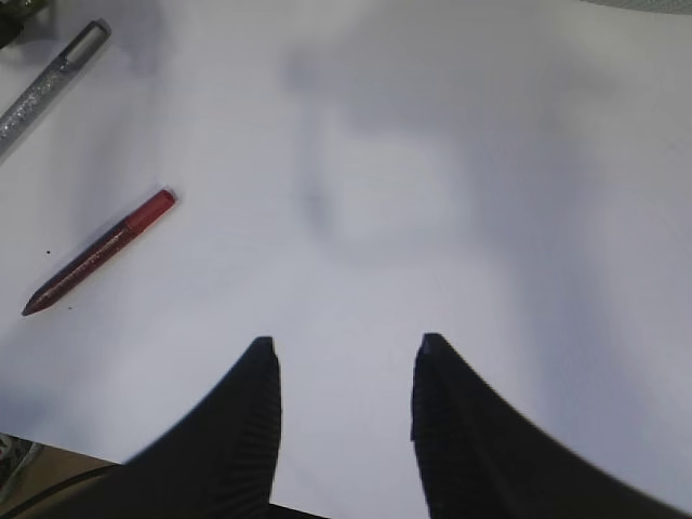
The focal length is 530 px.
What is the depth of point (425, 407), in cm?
10.5
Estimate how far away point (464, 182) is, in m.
0.328
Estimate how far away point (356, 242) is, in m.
0.341
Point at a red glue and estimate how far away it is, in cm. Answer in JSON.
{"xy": [100, 251], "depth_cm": 35.0}
